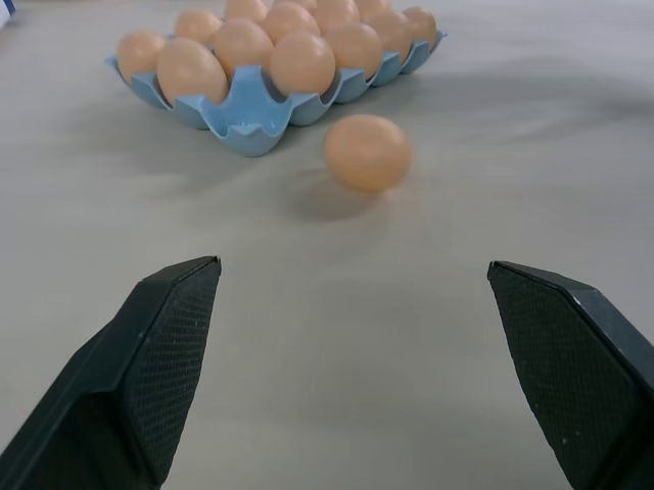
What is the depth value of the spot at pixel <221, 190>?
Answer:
22.2 centimetres.
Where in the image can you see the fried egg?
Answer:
Not visible.
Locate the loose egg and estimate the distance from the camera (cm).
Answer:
<368, 151>, 19.7 centimetres
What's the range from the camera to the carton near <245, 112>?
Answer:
24.3 centimetres.
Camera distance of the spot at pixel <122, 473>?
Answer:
6.1 centimetres.
